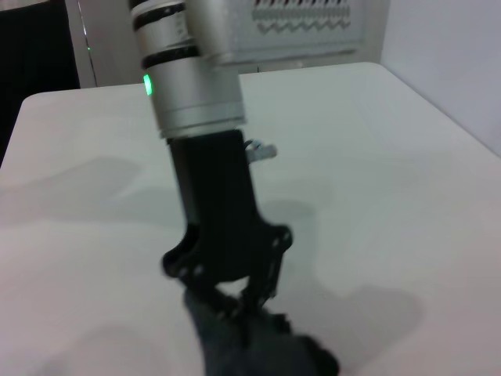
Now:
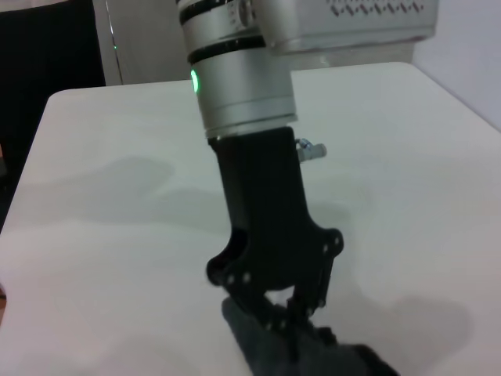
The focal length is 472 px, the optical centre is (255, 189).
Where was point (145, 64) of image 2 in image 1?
[120, 65]
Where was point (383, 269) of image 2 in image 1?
[340, 260]
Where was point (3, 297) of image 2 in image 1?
out of view
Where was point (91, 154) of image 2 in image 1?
[64, 156]
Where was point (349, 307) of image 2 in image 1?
[307, 295]
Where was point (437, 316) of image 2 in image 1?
[387, 301]
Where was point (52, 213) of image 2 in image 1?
[25, 214]
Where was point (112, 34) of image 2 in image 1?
[85, 35]
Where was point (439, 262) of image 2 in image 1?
[391, 252]
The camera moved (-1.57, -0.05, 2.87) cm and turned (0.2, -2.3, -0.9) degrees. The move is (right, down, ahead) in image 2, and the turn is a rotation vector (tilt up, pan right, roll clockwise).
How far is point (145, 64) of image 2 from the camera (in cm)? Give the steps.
Match in image 1: (120, 65)
Lens distortion: small
Corrected for the turn = (120, 65) rotated by (-0.2, 2.3, 0.9) degrees = (142, 66)
Disparity in x = 142 − 145 = -3 px, too small to triangulate
Depth ≈ 181.0 cm
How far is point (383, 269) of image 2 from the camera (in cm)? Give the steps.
Match in image 1: (340, 260)
Lens distortion: small
Corrected for the turn = (340, 260) rotated by (-0.2, 2.3, 0.9) degrees = (359, 264)
Disparity in x = 359 − 383 = -24 px
Pixels from centre = 359 − 255 = 104 px
Depth = (focal length × move right − pixels from centre × move ahead) ÷ disparity = (472 × (-1.57) − 104 × 2.87) ÷ (-24) = (-741.04 − 298.48) ÷ (-24) = -1039.52 ÷ (-24) = 43.3 cm
